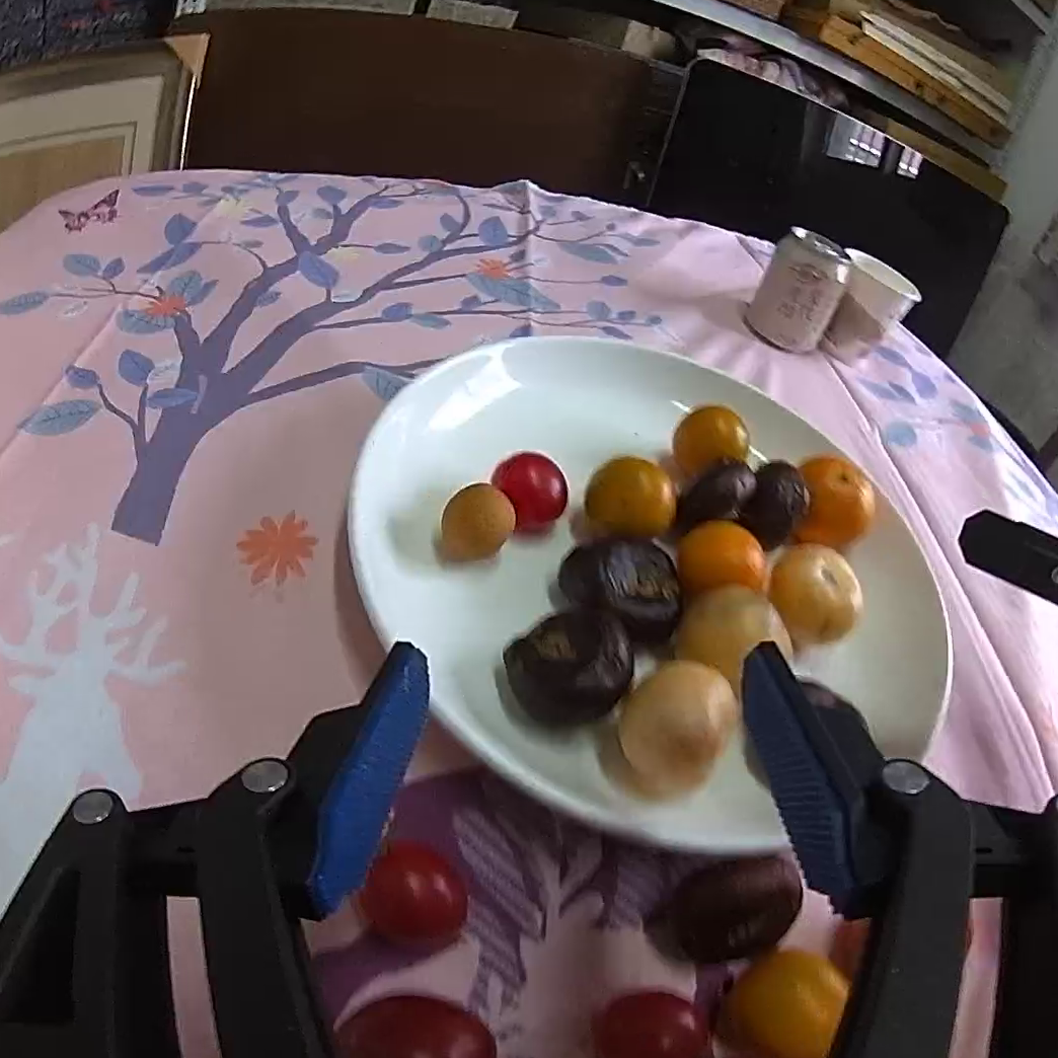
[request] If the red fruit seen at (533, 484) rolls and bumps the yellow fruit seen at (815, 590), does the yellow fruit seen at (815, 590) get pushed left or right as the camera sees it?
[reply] Right.
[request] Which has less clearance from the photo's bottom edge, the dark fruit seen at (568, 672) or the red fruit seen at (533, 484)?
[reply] The dark fruit.
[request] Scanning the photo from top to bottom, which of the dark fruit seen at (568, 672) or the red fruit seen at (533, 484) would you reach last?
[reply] The dark fruit.
